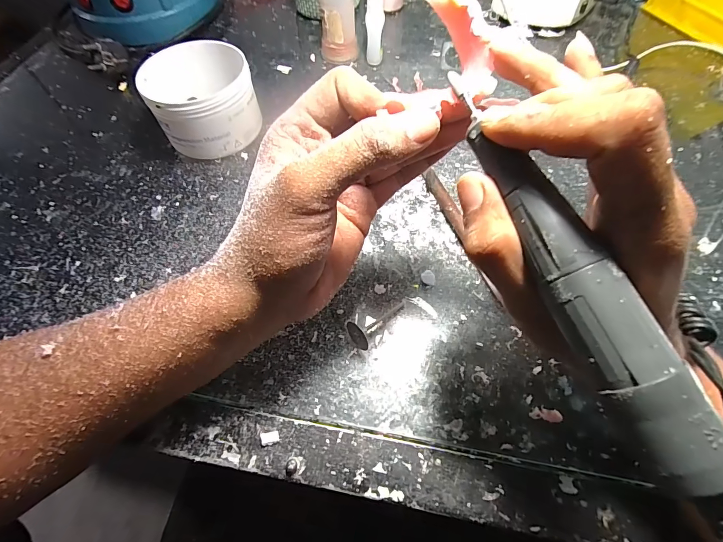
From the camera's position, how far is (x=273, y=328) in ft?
0.636

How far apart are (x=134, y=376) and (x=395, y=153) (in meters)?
0.158

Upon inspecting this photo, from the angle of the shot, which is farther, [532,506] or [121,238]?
[121,238]

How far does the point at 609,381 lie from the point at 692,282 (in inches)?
8.60

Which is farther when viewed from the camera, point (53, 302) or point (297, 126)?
point (53, 302)

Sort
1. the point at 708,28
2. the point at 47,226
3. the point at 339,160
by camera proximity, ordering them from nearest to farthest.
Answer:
the point at 339,160
the point at 47,226
the point at 708,28

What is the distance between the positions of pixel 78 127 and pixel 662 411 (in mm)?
486

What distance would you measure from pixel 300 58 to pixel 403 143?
0.342m

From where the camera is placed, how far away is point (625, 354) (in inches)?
4.48

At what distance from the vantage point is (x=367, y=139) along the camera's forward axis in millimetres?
148

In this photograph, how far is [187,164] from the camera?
0.332m

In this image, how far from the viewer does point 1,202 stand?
1.027 feet

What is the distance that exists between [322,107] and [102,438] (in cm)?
20.4

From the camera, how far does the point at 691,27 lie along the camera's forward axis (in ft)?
1.369

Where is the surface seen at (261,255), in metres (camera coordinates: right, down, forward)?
(-0.045, -0.007, 0.160)

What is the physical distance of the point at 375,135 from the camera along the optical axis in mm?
148

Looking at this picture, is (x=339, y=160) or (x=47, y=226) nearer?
(x=339, y=160)

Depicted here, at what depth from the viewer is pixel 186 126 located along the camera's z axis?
30.1 centimetres

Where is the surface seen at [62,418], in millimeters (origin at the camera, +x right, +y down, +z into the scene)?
(-138, 68, 165)

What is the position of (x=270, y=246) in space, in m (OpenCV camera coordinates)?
(-0.040, -0.011, 0.157)

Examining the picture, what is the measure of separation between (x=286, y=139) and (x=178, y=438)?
0.188 metres

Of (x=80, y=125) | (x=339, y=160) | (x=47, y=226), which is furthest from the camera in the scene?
(x=80, y=125)

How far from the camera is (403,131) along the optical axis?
6.03 inches
